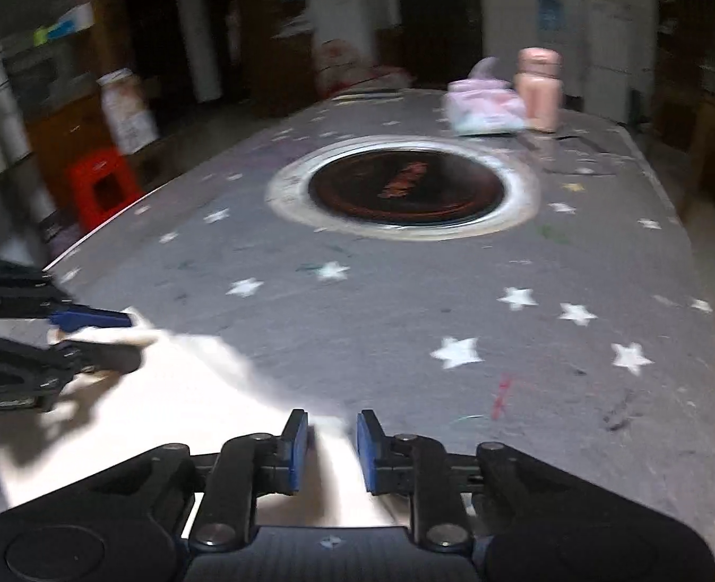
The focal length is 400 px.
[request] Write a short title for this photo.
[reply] Grippers over a starry grey table
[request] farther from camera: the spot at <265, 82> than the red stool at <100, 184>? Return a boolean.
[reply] True
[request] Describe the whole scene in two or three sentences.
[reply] A robot's gripper is held over a grey table decorated with white stars, with a pale cream item lying at the near left and a second gripper reaching in from the left. A dark round panel with a pale ring around it is set into the table, and some pink items sit toward the far end. The room behind is blurry, with a red stool on the left.
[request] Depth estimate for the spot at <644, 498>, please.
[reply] About 143 mm
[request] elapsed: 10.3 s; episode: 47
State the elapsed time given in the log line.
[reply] 10.3 s
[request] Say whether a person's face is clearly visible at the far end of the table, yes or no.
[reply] No, there is no face clearly visible there.
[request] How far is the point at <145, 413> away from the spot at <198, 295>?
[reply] About 135 mm
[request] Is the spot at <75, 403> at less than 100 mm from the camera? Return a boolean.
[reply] False
